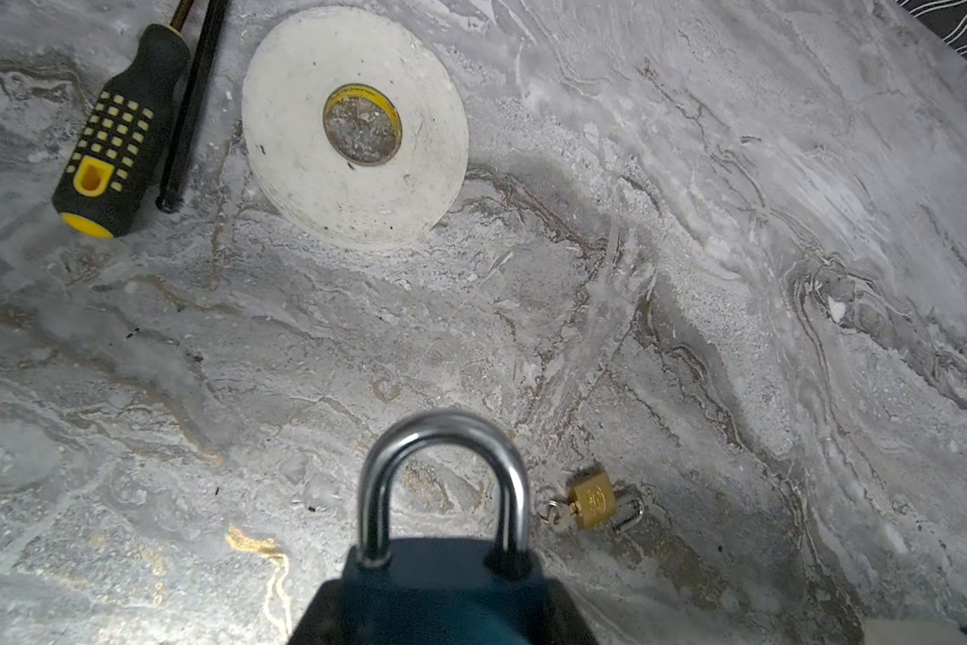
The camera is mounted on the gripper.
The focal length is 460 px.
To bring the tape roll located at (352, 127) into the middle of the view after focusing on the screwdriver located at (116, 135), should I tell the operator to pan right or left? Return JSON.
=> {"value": "right"}
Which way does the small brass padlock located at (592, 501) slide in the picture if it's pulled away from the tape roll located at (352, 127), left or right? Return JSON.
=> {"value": "right"}
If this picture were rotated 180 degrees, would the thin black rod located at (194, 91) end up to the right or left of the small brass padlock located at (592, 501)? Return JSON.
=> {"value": "right"}
